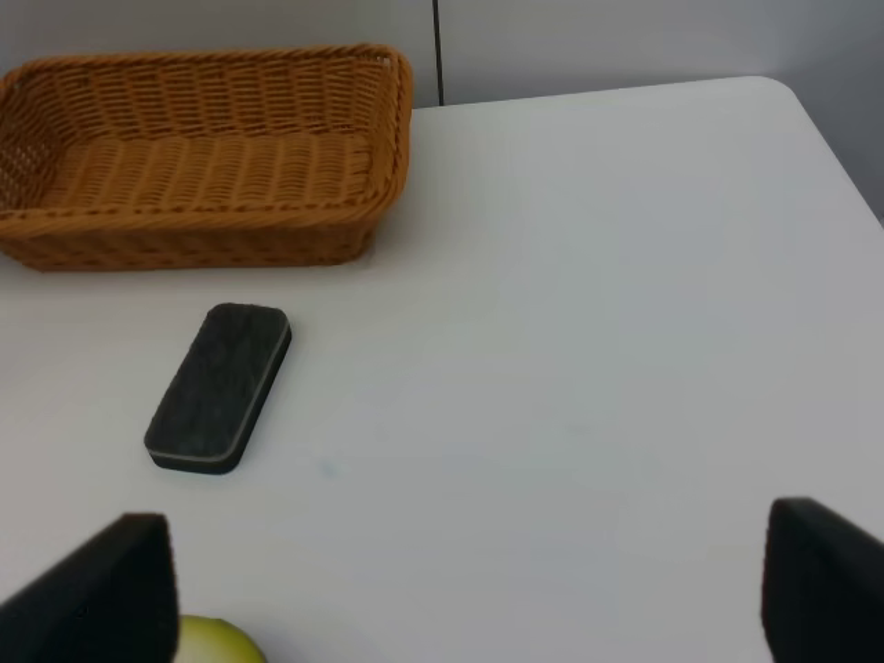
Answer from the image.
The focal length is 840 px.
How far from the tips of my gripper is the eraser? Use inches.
14.7

